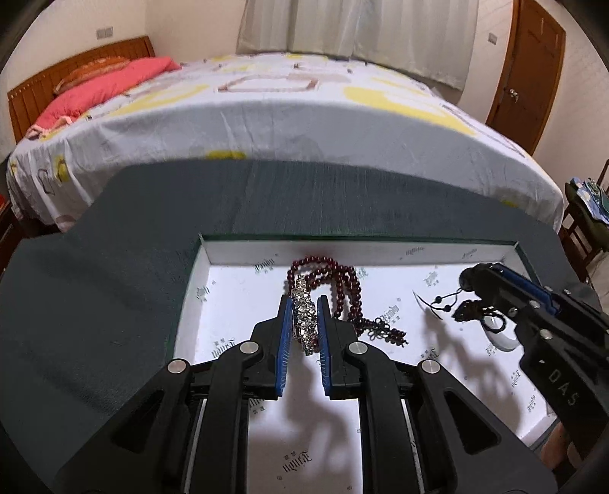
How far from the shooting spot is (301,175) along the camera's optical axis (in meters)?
0.31

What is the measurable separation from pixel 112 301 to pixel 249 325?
13.1cm

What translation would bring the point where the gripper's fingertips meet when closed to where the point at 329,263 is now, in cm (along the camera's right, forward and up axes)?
(2.0, 5.1, 2.1)

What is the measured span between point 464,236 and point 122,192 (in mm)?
499

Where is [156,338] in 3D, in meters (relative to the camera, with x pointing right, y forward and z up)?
(-0.112, 0.141, -0.070)

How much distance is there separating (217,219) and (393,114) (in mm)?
301

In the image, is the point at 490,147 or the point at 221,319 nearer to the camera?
the point at 221,319

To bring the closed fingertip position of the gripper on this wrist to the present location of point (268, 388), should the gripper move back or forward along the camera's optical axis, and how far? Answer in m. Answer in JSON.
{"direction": "back", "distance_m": 0.066}

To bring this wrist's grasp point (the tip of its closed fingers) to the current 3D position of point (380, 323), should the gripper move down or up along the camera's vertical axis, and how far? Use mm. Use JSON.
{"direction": "down", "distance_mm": 23}

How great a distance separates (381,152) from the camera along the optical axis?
0.34 metres

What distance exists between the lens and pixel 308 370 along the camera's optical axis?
13.9cm

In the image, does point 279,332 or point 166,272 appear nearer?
point 279,332

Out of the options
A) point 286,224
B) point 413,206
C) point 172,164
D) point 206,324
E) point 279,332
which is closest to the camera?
point 279,332

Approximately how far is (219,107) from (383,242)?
33.6 centimetres

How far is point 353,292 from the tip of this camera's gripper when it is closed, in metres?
0.05

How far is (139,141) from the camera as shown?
0.34m

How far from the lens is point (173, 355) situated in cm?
11.2

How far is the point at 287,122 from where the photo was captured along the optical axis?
328 mm

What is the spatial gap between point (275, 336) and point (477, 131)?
21.34 inches

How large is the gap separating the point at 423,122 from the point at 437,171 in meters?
0.09

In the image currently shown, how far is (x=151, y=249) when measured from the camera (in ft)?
0.64

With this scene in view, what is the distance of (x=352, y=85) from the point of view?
0.46 metres

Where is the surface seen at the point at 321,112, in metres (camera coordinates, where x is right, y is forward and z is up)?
(0.026, 0.317, 0.203)

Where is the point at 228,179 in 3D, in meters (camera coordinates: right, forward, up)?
(-0.105, 0.304, 0.091)

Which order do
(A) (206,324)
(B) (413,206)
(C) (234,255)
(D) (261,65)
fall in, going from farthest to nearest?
(D) (261,65), (B) (413,206), (C) (234,255), (A) (206,324)

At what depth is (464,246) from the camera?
189mm

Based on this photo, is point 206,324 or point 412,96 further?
point 412,96
